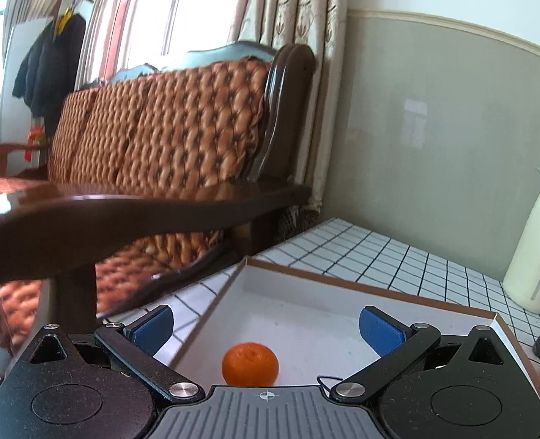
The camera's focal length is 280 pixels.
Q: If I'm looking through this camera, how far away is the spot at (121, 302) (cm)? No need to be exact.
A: About 39 centimetres.
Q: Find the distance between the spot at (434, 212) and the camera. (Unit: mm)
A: Around 566 millimetres.
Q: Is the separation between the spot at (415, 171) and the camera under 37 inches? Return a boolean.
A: true
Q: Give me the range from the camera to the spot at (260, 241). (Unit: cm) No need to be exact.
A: Looks like 59 centimetres.
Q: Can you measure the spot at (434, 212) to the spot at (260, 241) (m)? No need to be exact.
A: About 0.40 metres apart.
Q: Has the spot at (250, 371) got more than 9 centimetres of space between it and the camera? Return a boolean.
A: true
